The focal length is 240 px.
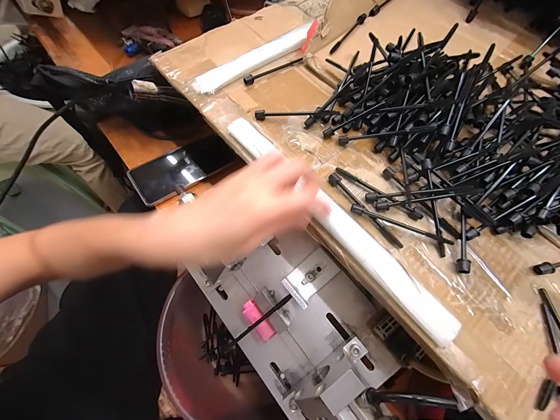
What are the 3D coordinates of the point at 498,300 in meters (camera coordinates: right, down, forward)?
(0.200, 0.083, 0.221)

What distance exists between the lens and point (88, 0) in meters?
0.536

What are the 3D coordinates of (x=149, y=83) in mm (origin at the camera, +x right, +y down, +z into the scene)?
(-180, -175, 332)

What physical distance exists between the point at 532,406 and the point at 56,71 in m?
0.615

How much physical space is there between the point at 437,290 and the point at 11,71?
1.070 m

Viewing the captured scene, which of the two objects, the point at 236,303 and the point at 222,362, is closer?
the point at 236,303

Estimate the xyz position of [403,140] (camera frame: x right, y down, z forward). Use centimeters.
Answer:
(14.2, -8.0, 27.7)

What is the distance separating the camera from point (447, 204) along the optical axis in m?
0.258

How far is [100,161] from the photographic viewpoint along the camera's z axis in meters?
0.729

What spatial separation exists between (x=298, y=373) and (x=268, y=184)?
0.767ft

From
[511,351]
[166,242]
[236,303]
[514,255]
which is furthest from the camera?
[236,303]

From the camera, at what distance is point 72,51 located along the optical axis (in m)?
0.494

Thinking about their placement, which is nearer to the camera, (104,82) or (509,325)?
(509,325)

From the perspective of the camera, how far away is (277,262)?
31.2cm

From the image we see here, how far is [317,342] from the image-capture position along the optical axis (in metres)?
0.287

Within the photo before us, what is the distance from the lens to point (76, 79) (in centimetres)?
32.4

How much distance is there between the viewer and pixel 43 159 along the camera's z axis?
2.213 feet

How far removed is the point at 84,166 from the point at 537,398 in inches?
39.70

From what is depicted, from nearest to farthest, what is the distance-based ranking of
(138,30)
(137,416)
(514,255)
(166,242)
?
1. (166,242)
2. (514,255)
3. (137,416)
4. (138,30)

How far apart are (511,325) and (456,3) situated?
462 mm

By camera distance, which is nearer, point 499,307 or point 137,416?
point 499,307

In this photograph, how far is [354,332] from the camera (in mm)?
284

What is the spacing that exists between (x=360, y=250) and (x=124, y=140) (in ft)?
1.418
